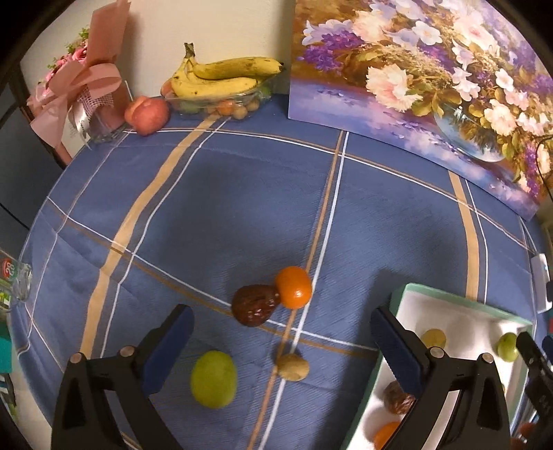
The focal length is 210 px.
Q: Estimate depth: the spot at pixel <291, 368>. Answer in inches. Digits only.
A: 5.7
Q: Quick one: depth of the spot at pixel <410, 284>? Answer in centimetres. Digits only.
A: 15.8
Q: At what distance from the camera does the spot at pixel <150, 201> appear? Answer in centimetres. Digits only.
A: 23.6
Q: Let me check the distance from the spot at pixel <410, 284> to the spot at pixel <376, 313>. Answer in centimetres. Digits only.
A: 9.1
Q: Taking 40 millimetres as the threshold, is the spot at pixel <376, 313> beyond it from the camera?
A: Yes.
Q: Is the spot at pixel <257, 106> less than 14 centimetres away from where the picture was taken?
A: No.
